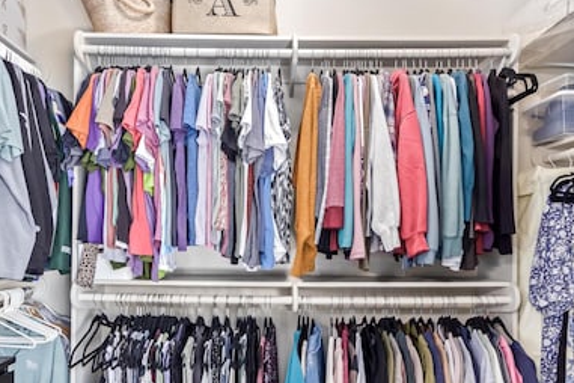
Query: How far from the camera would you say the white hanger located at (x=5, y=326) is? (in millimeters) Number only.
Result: 1894
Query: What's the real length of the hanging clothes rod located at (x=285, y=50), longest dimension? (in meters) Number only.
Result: 1.642
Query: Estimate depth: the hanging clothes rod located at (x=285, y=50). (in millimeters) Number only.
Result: 1927
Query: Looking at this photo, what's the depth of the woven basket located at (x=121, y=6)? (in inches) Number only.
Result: 76.1
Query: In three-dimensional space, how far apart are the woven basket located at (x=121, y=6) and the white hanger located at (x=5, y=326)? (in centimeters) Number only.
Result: 125.0
